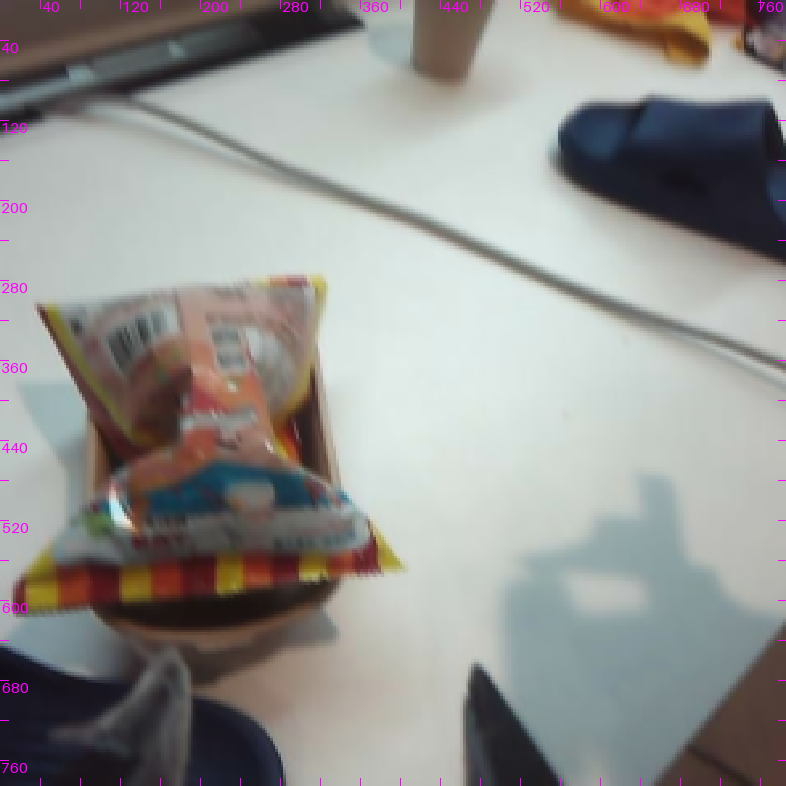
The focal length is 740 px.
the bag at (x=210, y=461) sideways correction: 62 millimetres left
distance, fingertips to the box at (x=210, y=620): 229 millimetres
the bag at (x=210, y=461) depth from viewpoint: 278 millimetres
